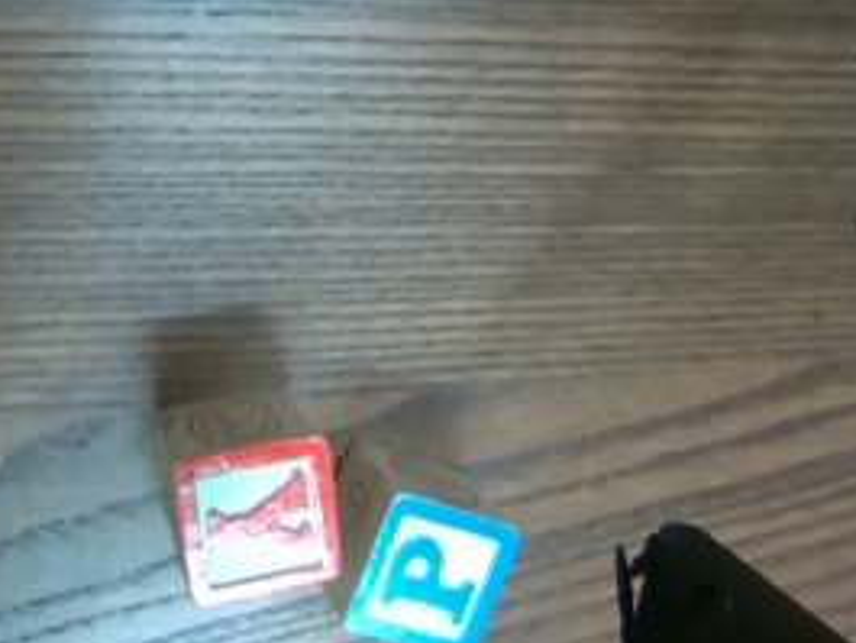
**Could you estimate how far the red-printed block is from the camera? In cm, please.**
19.9

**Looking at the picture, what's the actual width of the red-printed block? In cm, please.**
2.9

